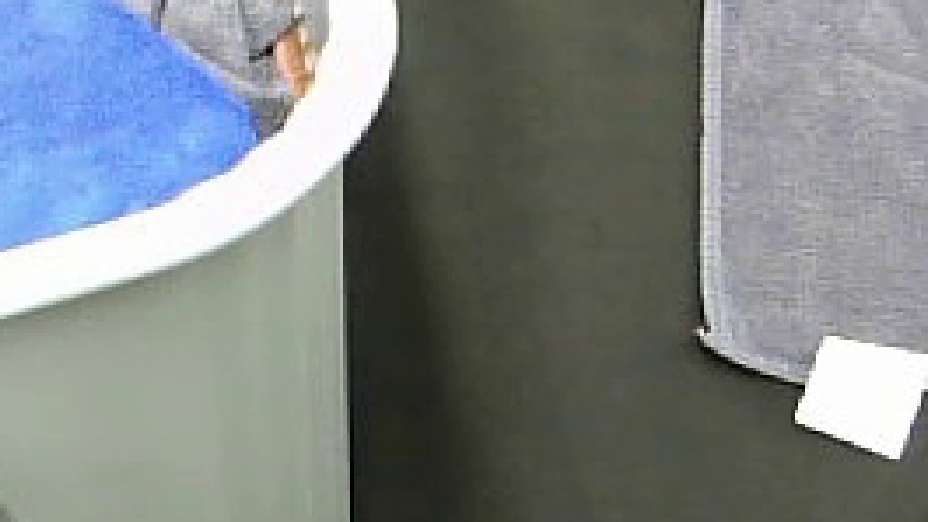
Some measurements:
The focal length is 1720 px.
Question: Turned upside down by a half turn, would the image show the blue cloth at (33, 117) in its right half?
Answer: Yes

Question: If this photo were flipped left to right, which half would the small white tag at (866, 390) appear in, left or right?
Answer: Left

Question: Moving the grey perforated basket at (117, 397) the greatest distance sideways to touch a side border, which border, right or left, would it touch?
Answer: Right

